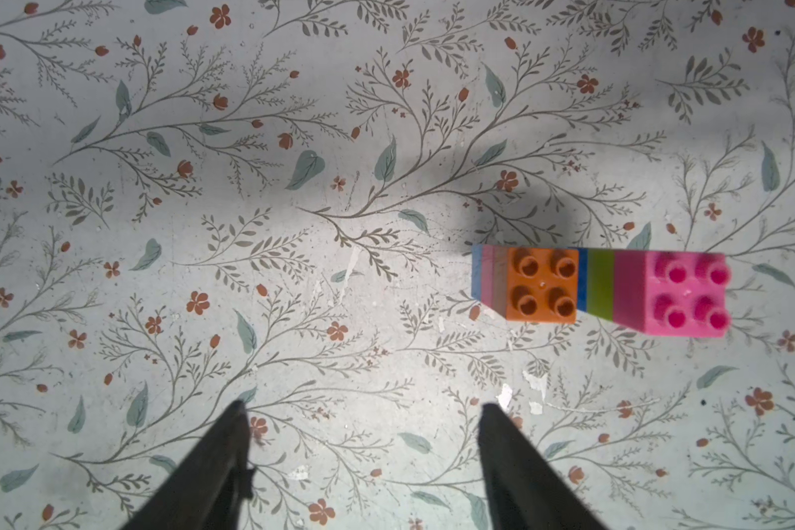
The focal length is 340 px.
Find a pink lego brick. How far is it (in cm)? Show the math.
Position in the image: (668, 286)
Edge pixels: (670, 336), (673, 253)
Size in pixels = sqrt((673 - 670)^2 + (336 - 253)^2) = 83 px
Actual size: about 3.1 cm
Distance from the camera = focal length * actual size / size in pixels = 340 * 3.1 / 83 = 12.7 cm
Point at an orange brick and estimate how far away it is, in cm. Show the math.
Position in the image: (541, 269)
Edge pixels: (540, 321), (543, 248)
Size in pixels = sqrt((543 - 540)^2 + (321 - 248)^2) = 73 px
Actual size: about 3.1 cm
Distance from the camera = focal length * actual size / size in pixels = 340 * 3.1 / 73 = 14.4 cm
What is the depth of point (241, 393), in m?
0.25
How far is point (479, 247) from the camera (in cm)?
21.1
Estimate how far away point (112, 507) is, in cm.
24.5
